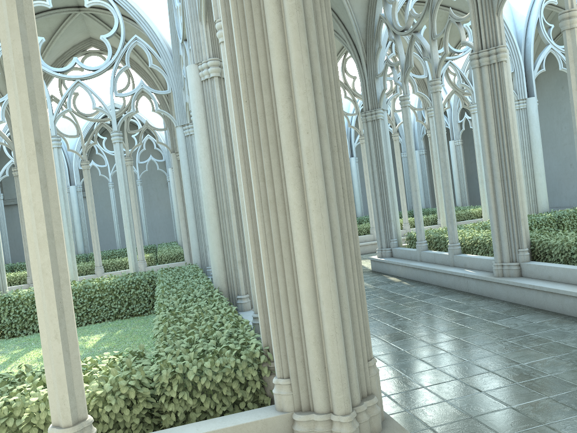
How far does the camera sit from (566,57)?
6.69 meters

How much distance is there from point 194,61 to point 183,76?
3.90 metres

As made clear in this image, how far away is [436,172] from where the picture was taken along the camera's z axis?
13171mm

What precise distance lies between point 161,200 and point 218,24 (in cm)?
2358

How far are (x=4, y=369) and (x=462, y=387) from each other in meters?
6.38

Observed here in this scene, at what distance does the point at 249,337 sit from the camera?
13.7 ft

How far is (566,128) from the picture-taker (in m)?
22.6

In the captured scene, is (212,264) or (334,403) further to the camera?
(212,264)

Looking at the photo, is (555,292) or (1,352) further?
(1,352)

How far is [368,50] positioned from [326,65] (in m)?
9.72

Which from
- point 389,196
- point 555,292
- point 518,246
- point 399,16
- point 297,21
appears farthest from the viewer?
point 399,16

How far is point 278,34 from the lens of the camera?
3189 mm

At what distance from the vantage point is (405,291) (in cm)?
984

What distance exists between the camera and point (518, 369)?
16.8 feet

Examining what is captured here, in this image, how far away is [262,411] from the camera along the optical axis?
3389mm

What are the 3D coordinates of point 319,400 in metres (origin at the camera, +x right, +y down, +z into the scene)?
(0.20, 1.19, 3.24)

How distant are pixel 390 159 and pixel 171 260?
26.2ft

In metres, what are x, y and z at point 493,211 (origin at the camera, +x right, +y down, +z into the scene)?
(3.37, -0.09, 8.23)

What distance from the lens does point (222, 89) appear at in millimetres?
6912

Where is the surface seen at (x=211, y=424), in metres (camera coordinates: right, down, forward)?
(-0.51, 1.37, 3.29)

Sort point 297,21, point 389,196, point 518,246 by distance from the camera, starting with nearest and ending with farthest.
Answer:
1. point 297,21
2. point 518,246
3. point 389,196

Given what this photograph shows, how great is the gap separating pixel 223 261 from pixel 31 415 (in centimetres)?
382
